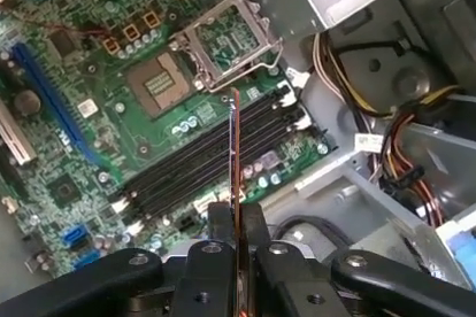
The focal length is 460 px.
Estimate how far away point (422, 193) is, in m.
0.336
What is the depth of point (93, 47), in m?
0.351
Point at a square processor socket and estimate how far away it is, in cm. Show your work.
Position in the image: (160, 83)
Edges: (137, 97), (181, 68)
Size in pixels = sqrt((181 - 137)^2 + (97 - 68)^2) = 53 px
Real size ≈ 4.1 cm
Distance from the camera = focal length * real size / size in pixels = 460 * 4.1 / 53 = 35.6 cm
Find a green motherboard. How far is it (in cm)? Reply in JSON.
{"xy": [106, 100], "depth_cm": 35.4}
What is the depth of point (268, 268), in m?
0.107
